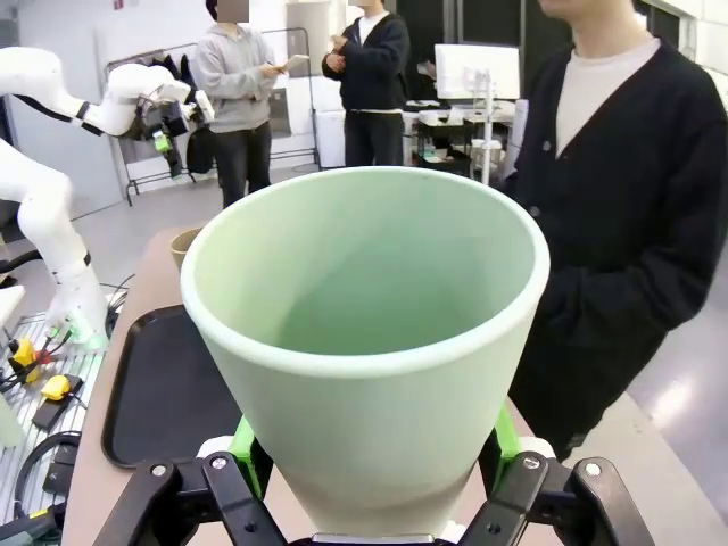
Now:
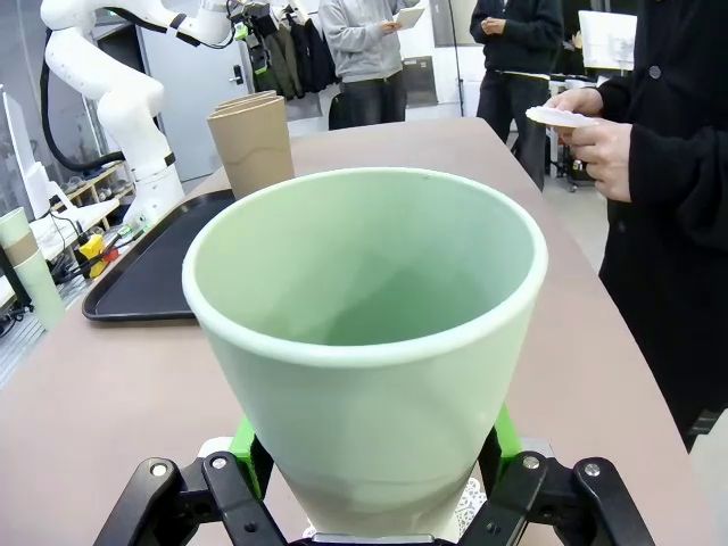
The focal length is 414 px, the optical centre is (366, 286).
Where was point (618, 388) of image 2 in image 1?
hidden
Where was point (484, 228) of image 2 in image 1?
moved
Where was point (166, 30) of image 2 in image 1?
[71, 120]
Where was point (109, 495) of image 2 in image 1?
out of view
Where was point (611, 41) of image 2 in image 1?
[465, 72]
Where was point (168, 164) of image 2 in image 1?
[87, 265]
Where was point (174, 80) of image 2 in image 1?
[35, 123]
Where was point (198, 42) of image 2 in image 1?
[101, 132]
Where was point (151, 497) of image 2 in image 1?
on the gripper
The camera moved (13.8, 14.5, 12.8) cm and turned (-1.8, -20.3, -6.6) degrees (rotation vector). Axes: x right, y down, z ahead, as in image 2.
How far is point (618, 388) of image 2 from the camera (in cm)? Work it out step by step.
Match in image 1: hidden, so can't triangulate
Estimated depth ≈ 22.9 cm
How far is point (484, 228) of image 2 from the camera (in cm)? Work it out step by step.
Match in image 1: it moved, so can't triangulate
Estimated depth ≈ 10.8 cm
